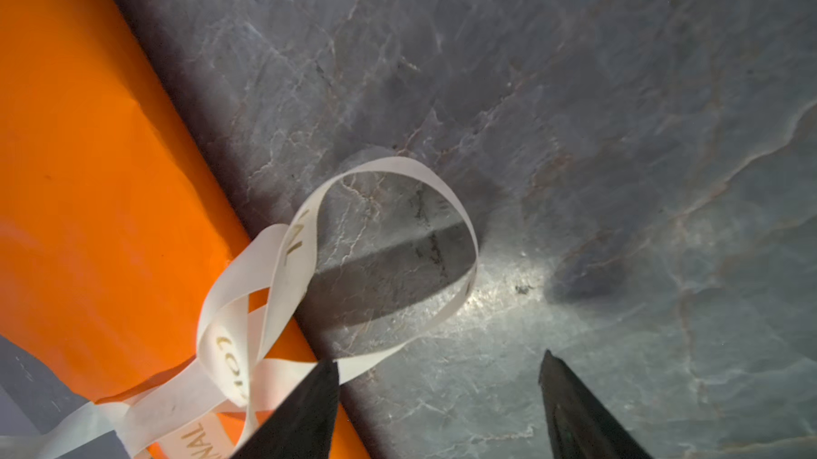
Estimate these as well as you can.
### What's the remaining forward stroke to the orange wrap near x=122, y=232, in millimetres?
~56 millimetres.

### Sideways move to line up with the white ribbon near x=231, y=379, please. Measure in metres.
0.084 metres left.

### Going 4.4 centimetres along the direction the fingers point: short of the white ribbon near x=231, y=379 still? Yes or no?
No.

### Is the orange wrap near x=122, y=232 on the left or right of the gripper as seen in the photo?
Left.

